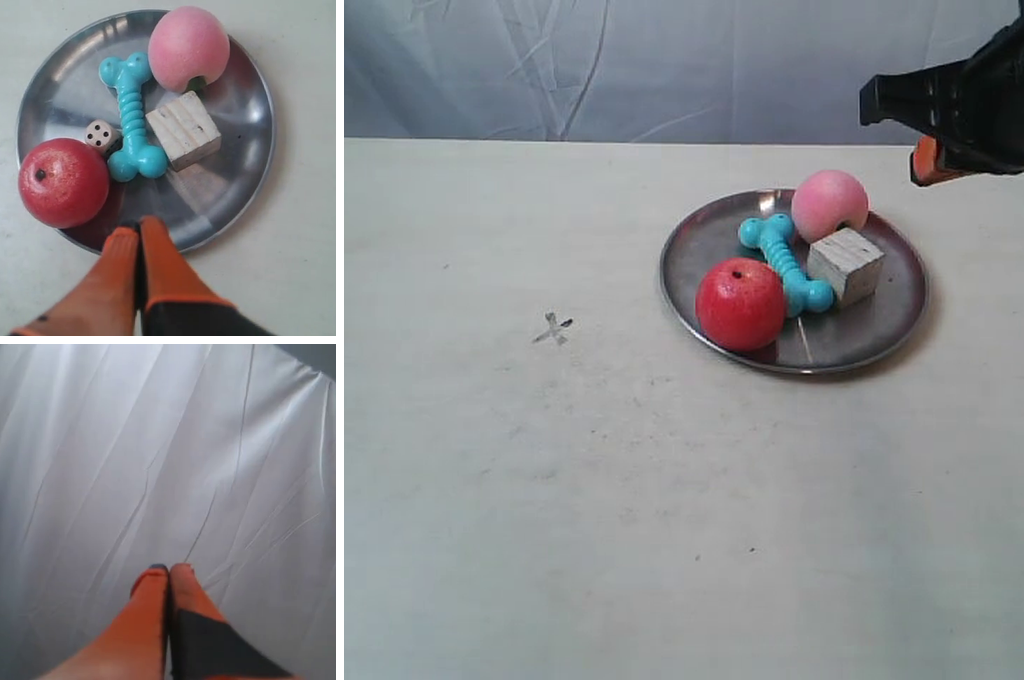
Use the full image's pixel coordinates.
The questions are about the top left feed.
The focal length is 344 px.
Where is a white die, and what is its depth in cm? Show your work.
Pixel: (101, 133)
Edges: (88, 126), (118, 148)
Span in pixels = √((118 - 88)² + (148 - 126)²) = 37 px
Physical span ≈ 3.7 cm
Depth = focal length × physical span / span in pixels = 344 × 3.7 / 37 = 34.4 cm
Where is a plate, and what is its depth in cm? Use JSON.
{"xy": [65, 90], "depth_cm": 38.6}
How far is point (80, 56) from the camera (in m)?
0.392
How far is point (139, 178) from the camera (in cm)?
34.4
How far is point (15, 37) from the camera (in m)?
0.419
